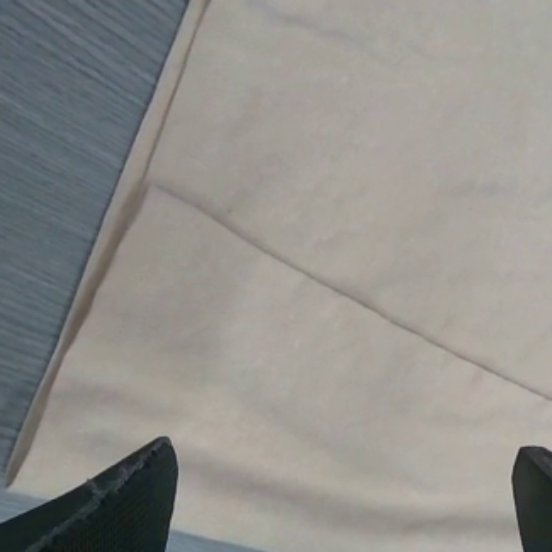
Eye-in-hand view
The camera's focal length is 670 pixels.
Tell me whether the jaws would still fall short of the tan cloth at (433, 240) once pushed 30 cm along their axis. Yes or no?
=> no
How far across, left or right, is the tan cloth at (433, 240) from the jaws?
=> right by 3.9 cm
